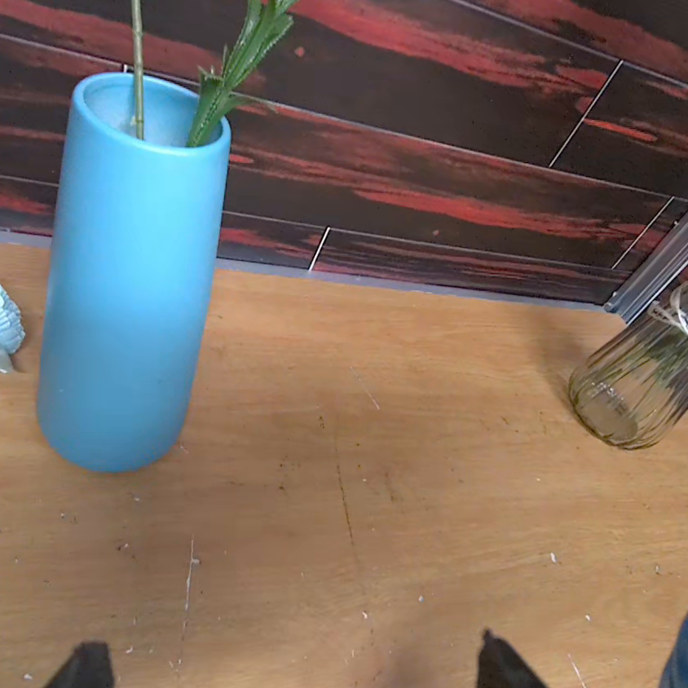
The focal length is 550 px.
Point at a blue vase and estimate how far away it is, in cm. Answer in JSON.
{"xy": [140, 200], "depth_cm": 24.5}
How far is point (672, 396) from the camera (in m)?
0.52
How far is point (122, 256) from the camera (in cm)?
26.1
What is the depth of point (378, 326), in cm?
56.3
